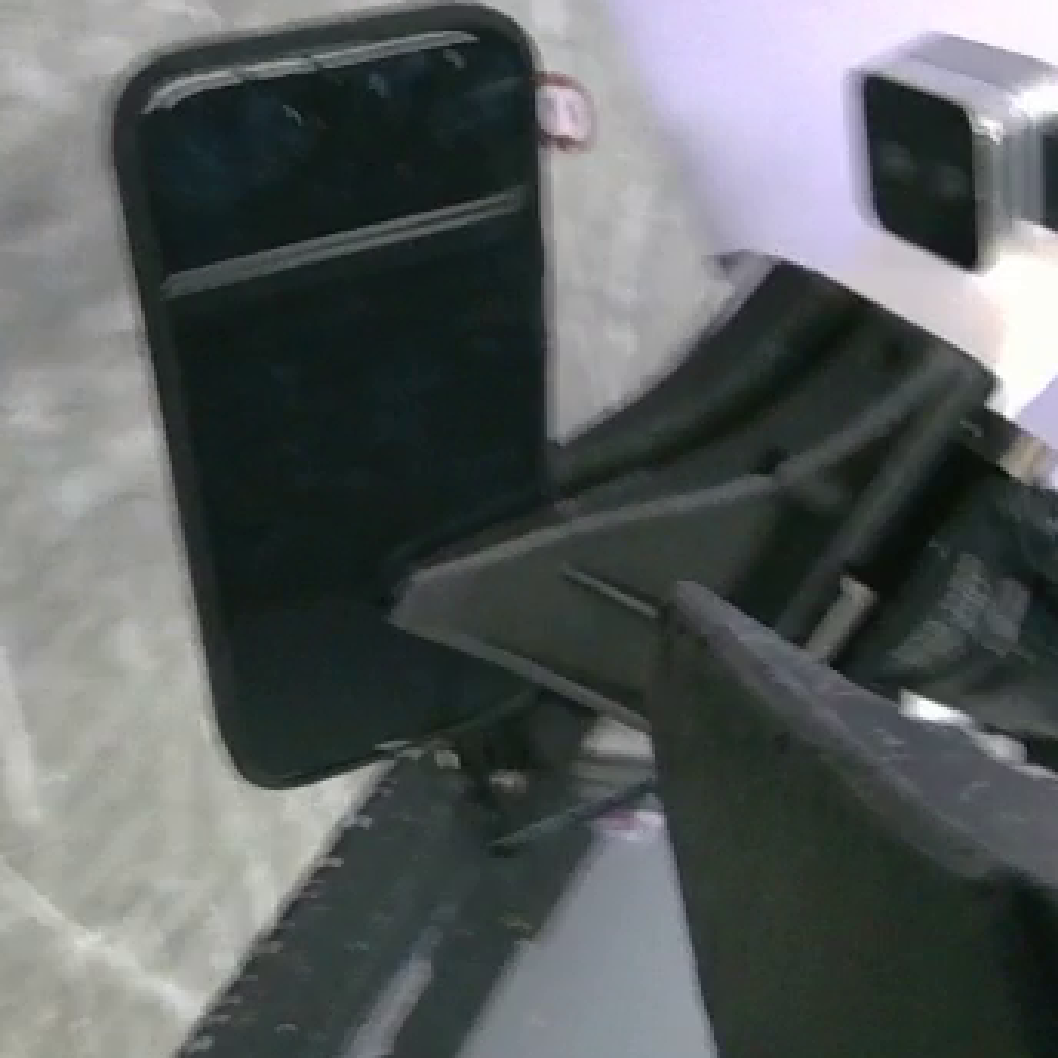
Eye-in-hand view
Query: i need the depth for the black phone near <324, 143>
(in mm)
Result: 217 mm.
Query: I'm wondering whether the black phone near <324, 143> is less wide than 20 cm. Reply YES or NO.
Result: YES.
